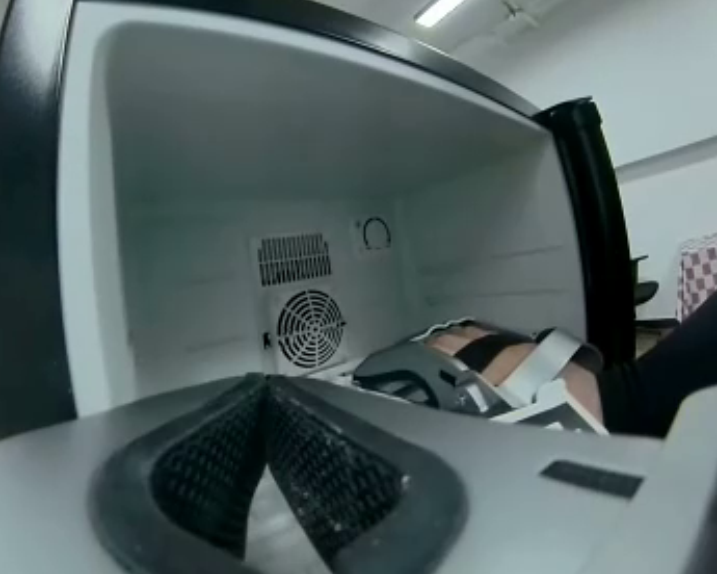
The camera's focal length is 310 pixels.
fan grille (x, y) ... (312,327)
